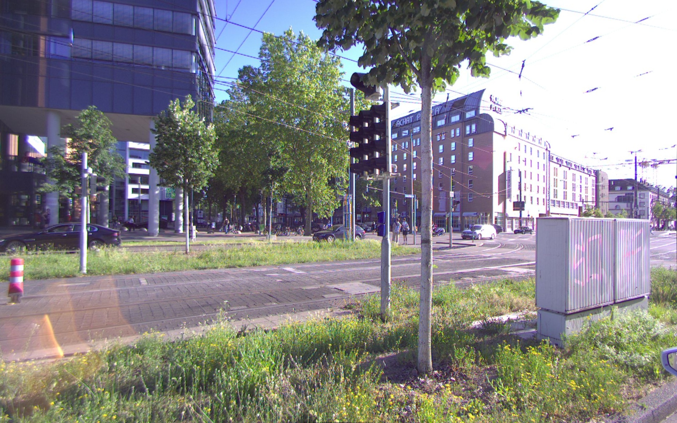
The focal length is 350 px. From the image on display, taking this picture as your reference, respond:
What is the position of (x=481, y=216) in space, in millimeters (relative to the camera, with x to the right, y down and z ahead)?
(28648, 577, 70741)

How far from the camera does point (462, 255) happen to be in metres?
16.0

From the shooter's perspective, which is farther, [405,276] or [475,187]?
[475,187]

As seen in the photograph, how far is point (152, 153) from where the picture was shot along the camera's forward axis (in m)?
14.7

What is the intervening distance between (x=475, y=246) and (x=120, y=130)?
35.2 metres

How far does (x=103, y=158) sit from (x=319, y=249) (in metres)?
15.1

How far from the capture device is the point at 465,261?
14.0 meters

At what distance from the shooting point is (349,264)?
12599 mm

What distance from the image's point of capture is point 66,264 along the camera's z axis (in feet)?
34.3

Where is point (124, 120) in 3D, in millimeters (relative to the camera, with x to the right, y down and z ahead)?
(-19681, -8183, 31520)

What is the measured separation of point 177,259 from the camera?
1223 centimetres

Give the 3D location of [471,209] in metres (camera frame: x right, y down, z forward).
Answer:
(27.06, -0.90, 71.88)

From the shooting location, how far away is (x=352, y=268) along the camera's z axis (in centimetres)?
1145

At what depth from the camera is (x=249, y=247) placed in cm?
1660

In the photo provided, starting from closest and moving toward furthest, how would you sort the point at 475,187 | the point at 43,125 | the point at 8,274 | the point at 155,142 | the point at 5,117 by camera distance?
the point at 8,274
the point at 155,142
the point at 5,117
the point at 43,125
the point at 475,187

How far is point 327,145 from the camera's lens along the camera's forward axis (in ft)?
105

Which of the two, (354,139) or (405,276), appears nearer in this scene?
(354,139)

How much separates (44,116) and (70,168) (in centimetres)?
1487

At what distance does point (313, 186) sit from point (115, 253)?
81.2ft

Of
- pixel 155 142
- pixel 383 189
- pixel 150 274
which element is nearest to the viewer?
pixel 383 189

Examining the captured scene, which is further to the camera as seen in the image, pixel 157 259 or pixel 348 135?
pixel 157 259

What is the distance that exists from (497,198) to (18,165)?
73472 millimetres

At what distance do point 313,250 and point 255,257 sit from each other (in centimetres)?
374
